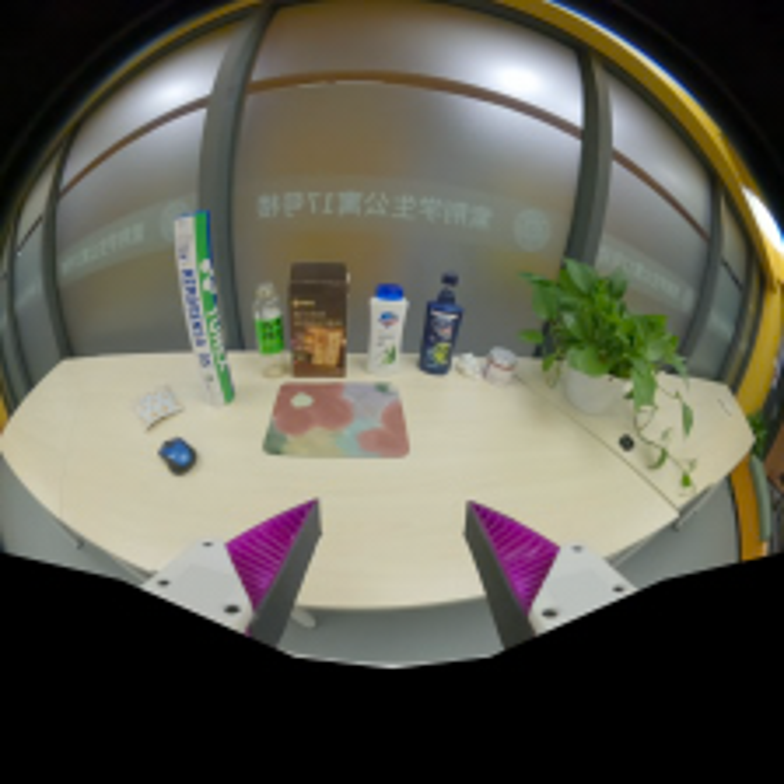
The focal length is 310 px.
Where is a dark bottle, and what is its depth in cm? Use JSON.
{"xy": [442, 323], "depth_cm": 64.3}
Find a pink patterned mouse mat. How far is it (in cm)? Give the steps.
Location: (337, 421)
Edges: (271, 420), (404, 420)
Span in the image = 404 - 271 = 133 px
Real span ≈ 25.6 cm
Distance from the camera = focal length × real span / span in the image = 310 × 25.6 / 133 = 59.7 cm
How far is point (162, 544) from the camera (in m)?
0.310
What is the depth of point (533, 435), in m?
0.587
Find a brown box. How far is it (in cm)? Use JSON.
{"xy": [320, 320], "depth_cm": 58.9}
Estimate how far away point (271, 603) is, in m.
0.074
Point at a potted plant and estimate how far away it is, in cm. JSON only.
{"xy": [603, 334], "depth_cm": 54.6}
